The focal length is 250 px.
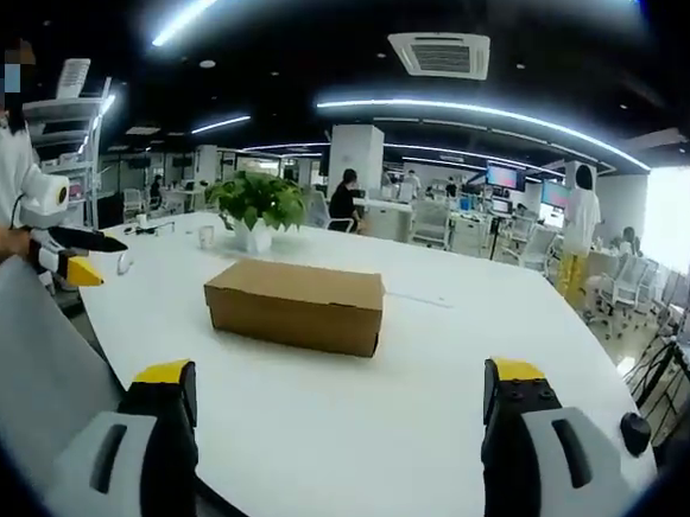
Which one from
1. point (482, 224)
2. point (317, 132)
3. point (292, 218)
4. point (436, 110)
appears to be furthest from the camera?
point (317, 132)

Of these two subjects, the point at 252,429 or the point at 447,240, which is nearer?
the point at 252,429

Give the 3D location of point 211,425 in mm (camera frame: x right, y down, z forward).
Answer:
(-154, 198, 215)

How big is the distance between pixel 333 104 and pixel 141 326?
4.641 m

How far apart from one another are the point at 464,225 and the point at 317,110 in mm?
3778

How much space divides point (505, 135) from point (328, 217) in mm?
4472

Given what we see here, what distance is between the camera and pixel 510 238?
3988 mm

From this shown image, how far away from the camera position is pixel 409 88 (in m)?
3.045

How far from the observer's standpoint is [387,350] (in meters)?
0.406

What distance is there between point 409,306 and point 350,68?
10.953ft

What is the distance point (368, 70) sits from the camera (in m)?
2.647

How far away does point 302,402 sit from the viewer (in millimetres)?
280

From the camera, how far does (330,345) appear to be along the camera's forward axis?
387 mm

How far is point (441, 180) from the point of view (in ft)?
18.881

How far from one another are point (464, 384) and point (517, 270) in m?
0.850

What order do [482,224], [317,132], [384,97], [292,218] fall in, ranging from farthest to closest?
[317,132] > [384,97] > [482,224] > [292,218]

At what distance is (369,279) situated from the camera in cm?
47.1

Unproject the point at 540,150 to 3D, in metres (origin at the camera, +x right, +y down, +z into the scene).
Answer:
(4.692, -2.544, 4.171)

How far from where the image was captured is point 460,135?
495.6 centimetres

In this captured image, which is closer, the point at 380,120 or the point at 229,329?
the point at 229,329

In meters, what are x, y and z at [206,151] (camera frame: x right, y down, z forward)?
(-3.670, -2.854, 5.470)

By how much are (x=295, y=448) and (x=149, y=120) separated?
6.621 metres

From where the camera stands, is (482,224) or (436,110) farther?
(436,110)
